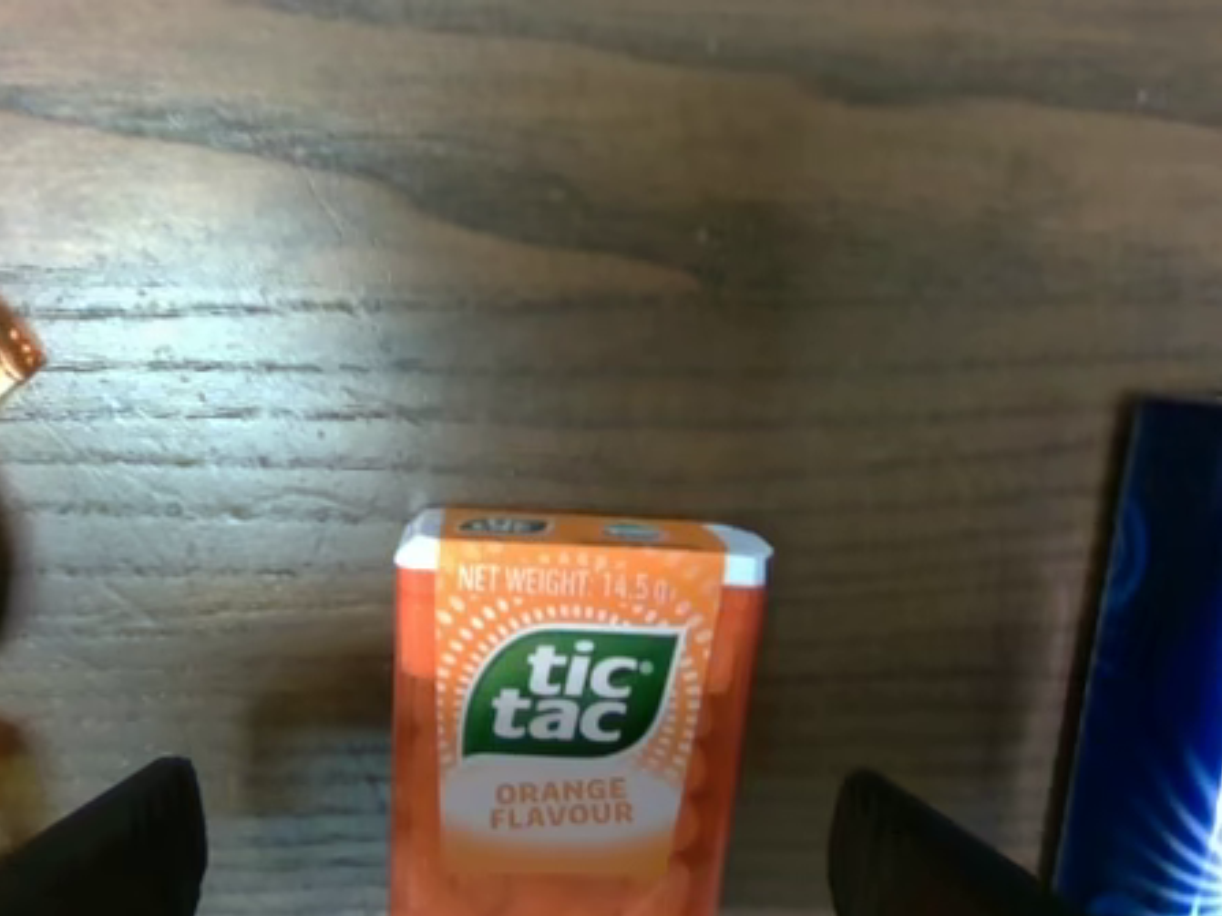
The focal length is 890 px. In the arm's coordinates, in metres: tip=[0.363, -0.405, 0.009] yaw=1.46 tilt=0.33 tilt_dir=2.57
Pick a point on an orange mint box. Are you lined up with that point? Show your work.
Orange mint box: pixel (578, 739)
Where the gripper would land: (500, 822)
Error right in the picture ≈ 0.008 m
Error up in the picture ≈ 0.011 m
Picture right, in the arm's axes = (cos(yaw), sin(yaw)) = (cos(1.46), sin(1.46)) = (0.111, 0.994)
Picture up, in the arm's axes = (-sin(yaw), cos(yaw)) = (-0.994, 0.111)
Move = error right × picture right + error up × picture up = 0.008 × (0.111, 0.994) + 0.011 × (-0.994, 0.111) = (-0.010, 0.009) m
New position = tip + move = (0.363, -0.405) + (-0.010, 0.009) = (0.353, -0.396) m
Distance to move = √((-0.010)² + 0.009²) = 0.013 m
Lined up (within 0.02 m)? 0.013 < 0.02, so yes
